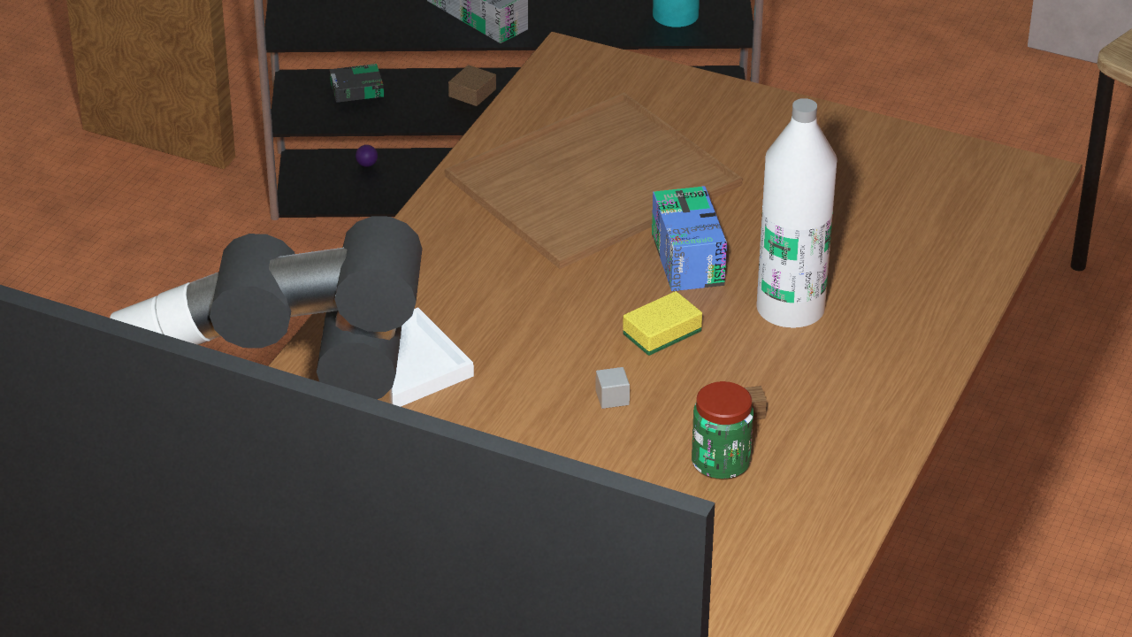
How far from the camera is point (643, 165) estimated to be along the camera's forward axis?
3.760 metres

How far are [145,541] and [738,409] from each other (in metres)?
0.789

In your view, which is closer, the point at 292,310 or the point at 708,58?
the point at 292,310

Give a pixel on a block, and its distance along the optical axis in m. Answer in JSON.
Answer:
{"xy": [612, 387], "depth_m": 3.346}

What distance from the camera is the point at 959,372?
11.225 ft

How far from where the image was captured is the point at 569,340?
136.57 inches

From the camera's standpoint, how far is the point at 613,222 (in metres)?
3.659

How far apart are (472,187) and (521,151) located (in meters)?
0.106

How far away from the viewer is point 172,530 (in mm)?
2710

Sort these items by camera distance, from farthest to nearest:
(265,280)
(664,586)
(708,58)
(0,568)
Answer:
1. (708,58)
2. (265,280)
3. (0,568)
4. (664,586)

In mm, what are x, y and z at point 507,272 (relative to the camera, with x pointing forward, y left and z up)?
(3578, 77, 61)

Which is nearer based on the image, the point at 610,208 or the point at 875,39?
the point at 610,208

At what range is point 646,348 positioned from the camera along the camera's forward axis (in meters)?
3.442

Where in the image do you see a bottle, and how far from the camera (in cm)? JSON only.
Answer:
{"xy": [796, 221], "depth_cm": 338.6}

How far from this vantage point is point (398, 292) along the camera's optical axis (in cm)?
306.3

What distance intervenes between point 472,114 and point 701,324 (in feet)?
5.587

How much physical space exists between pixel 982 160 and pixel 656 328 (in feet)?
2.026

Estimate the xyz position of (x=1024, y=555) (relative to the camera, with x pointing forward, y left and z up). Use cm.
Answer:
(445.6, -74.5, -38.4)

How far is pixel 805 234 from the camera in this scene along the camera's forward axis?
3.398 meters
